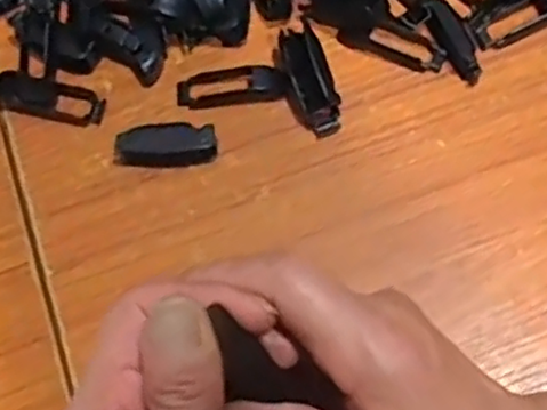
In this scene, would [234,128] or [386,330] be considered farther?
[234,128]

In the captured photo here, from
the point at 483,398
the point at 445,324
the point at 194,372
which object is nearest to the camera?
the point at 194,372

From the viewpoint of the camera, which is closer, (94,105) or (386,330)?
(386,330)

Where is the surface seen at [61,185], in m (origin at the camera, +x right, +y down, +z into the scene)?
(-0.106, -0.010, 0.390)

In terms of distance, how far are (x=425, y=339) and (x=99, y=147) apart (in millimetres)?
213

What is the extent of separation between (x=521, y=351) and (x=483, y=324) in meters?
0.020

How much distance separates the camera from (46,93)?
0.404 metres

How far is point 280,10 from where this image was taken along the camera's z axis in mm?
415

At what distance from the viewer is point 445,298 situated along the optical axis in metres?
0.363

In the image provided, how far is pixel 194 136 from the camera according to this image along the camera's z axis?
15.10 inches

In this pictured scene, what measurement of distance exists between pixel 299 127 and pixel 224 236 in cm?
6.9

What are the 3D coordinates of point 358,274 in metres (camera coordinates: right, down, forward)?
(0.041, 0.034, 0.369)

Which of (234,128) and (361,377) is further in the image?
(234,128)

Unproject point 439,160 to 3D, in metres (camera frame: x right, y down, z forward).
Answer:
(0.083, -0.022, 0.383)

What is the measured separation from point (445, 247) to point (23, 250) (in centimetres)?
20.6

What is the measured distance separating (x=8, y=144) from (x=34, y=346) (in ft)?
0.350

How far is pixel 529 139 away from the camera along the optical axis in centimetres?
38.4

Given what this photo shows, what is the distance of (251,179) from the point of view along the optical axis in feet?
1.271

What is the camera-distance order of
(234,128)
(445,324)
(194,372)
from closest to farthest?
(194,372) < (445,324) < (234,128)

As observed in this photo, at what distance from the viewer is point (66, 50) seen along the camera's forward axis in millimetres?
402

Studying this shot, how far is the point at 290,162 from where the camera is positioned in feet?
1.278

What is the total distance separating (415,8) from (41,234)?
0.224 m

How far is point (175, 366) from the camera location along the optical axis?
231mm
